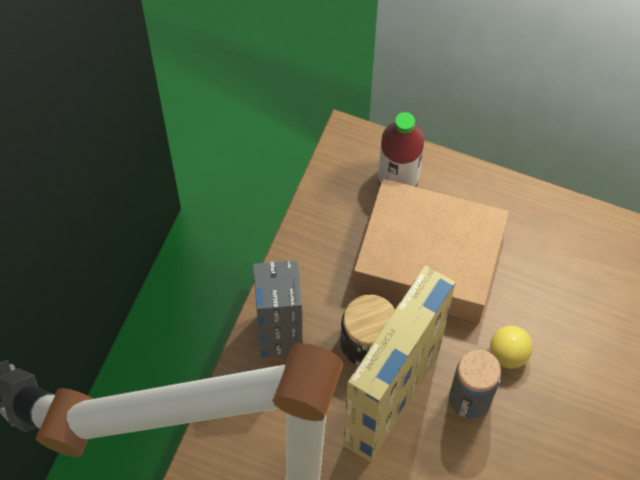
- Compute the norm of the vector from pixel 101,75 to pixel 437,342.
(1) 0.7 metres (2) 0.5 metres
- (1) 0.7 metres
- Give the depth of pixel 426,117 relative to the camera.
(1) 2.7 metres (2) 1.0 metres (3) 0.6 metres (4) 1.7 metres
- (1) 2.7 metres
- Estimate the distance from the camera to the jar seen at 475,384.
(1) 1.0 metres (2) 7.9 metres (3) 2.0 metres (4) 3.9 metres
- (3) 2.0 metres
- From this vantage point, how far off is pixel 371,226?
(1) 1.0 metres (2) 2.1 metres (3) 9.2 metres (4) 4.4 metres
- (2) 2.1 metres
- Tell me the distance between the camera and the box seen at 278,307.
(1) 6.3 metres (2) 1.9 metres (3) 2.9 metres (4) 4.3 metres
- (2) 1.9 metres
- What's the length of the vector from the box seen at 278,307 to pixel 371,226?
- 0.3 metres.
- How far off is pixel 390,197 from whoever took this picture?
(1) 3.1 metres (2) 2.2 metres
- (2) 2.2 metres
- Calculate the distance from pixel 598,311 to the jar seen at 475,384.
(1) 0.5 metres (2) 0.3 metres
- (2) 0.3 metres
